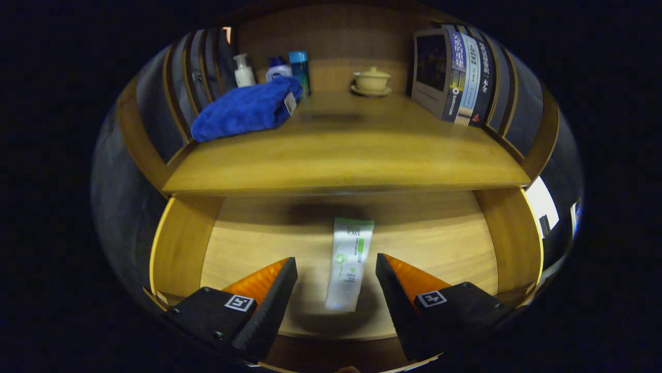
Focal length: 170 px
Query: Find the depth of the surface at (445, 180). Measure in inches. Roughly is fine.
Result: The distance from the camera to the surface at (445, 180) is 5in.
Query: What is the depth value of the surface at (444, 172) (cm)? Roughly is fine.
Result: The depth of the surface at (444, 172) is 14cm.
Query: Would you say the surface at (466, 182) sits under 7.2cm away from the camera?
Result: No
